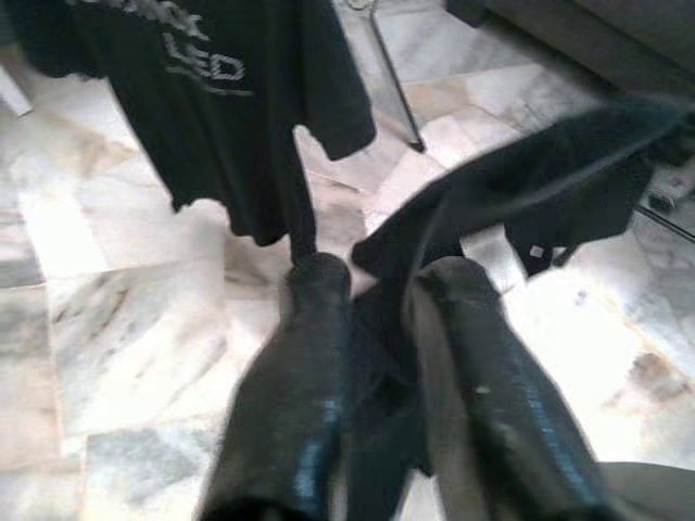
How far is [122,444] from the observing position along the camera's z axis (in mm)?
749

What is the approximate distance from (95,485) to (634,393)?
3.277 feet

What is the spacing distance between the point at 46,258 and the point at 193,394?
1.394 ft

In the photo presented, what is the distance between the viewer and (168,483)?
0.730 metres

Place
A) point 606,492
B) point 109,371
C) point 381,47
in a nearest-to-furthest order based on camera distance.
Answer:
point 606,492
point 109,371
point 381,47

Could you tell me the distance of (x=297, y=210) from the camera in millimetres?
572

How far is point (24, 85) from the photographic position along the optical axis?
1.076 metres

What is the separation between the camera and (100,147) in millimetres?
1011

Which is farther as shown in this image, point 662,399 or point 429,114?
point 429,114

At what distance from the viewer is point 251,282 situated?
898 mm

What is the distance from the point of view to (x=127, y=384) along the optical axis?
0.792 m

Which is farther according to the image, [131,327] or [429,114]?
[429,114]

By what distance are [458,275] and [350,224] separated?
0.893 meters

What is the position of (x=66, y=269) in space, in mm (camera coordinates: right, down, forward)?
(-567, 7, 877)

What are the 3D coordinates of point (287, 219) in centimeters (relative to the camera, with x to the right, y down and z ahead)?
(-8.2, -6.2, 59.4)

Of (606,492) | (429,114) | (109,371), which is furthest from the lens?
(429,114)

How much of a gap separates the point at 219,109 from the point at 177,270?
472mm

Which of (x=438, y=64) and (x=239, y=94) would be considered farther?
(x=438, y=64)

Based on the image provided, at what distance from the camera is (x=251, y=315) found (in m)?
0.868

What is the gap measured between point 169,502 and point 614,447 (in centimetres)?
79.6

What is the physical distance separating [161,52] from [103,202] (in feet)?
1.905

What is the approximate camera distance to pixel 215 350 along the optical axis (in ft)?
2.735

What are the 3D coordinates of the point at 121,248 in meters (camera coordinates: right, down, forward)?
(-0.471, -0.038, 0.906)
